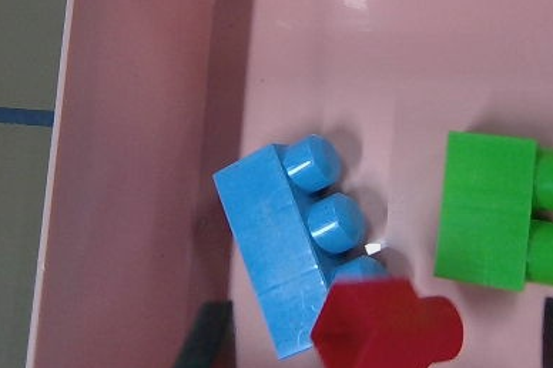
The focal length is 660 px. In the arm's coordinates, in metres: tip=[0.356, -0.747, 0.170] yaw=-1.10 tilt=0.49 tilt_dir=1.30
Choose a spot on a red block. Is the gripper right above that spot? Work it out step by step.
Red block: pixel (381, 334)
Going straight down, the gripper lands at: (482, 284)
Gap right in the image: about -0.030 m
Gap up in the image: about -0.014 m
Image right, in the arm's axes = (cos(yaw), sin(yaw)) = (cos(-1.10), sin(-1.10)) = (0.454, -0.891)
Image up, in the arm's axes = (-sin(yaw), cos(yaw)) = (0.891, 0.454)
Move = gap right * image right + gap up * image up = -0.030 * (0.454, -0.891) + (-0.014) * (0.891, 0.454) = (-0.026, 0.020) m
Goal = tip + move = (0.356, -0.747) + (-0.026, 0.020) = (0.330, -0.727) m
Distance to move = sqrt((-0.026)^2 + 0.020^2) = 0.033 m
Lined up (within 0.02 m)? 0.033 >= 0.02, so no
